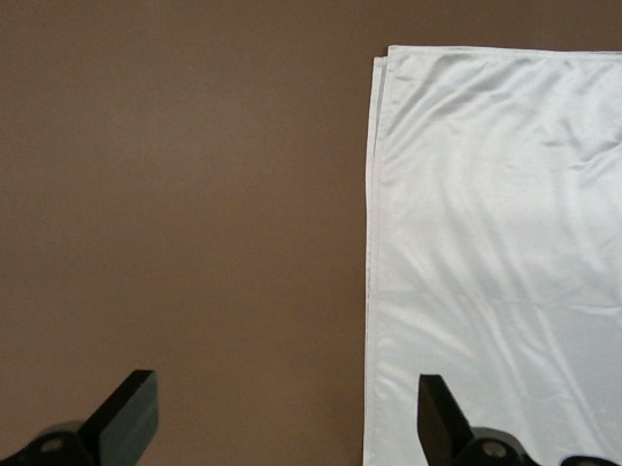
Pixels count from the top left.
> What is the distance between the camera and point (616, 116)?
~59.2 cm.
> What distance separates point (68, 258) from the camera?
~65.5 cm.
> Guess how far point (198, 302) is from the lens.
~65.6 cm.
